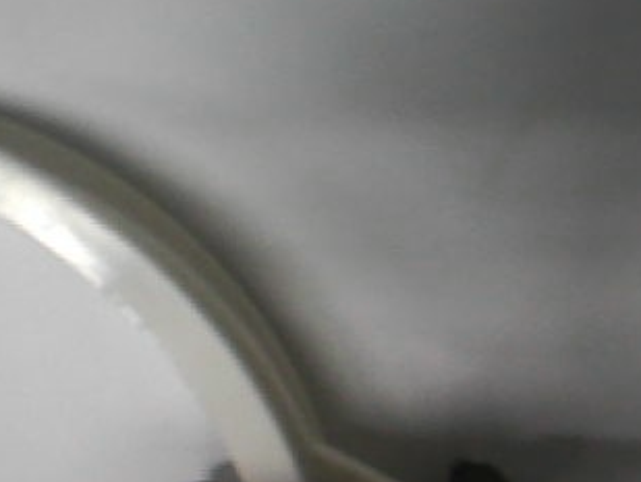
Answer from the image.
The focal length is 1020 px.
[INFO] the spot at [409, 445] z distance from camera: 11.6 cm.
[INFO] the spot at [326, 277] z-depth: 11.4 cm.
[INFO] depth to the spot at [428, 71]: 11.1 cm.
